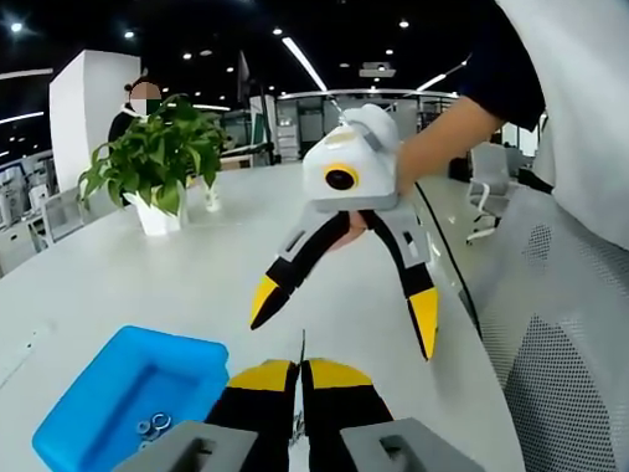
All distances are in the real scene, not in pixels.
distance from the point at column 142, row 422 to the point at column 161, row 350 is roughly 0.075 m
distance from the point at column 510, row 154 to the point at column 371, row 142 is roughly 5.511 m
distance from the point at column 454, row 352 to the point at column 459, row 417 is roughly 0.078 m
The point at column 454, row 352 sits 0.218 m from the camera.
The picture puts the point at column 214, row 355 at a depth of 0.183 m.
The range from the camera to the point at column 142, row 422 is 0.142 m.
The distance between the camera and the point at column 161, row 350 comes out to 0.196 m.
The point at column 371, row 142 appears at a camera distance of 0.196 m.
